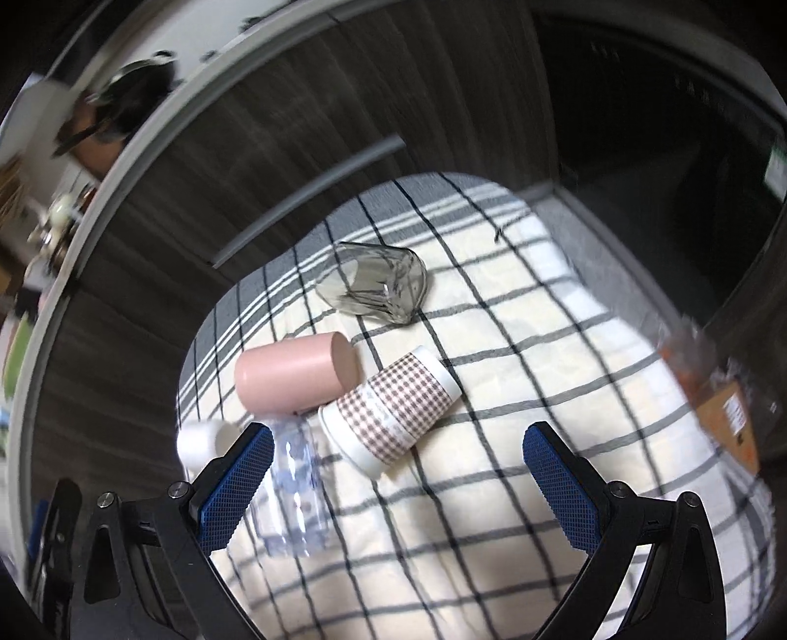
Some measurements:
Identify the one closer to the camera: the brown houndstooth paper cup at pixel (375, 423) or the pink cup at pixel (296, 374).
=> the brown houndstooth paper cup
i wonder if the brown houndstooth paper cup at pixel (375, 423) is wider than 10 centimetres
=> nope
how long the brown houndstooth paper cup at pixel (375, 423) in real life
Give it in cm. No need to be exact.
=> 9 centimetres
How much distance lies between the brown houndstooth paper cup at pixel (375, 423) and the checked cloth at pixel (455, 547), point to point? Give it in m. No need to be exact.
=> 0.12 metres
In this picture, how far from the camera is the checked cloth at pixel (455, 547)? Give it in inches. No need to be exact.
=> 8 inches
